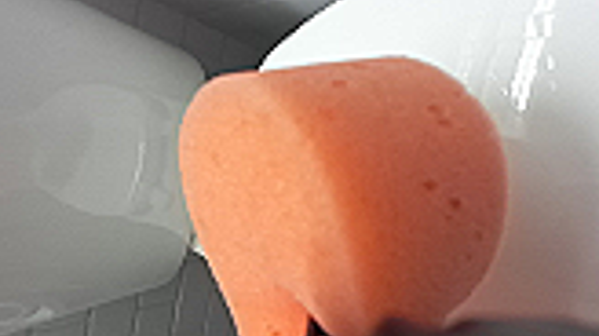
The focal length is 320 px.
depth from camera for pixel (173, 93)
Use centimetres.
40.1 cm.
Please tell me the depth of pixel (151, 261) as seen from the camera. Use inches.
Approximately 16.6 in.
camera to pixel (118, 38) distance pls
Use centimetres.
It's about 35.7 cm away.
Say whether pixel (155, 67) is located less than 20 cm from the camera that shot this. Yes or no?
No.
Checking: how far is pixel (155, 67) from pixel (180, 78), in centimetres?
Just about 3.3 cm.
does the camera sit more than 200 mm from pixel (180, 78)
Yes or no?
Yes.
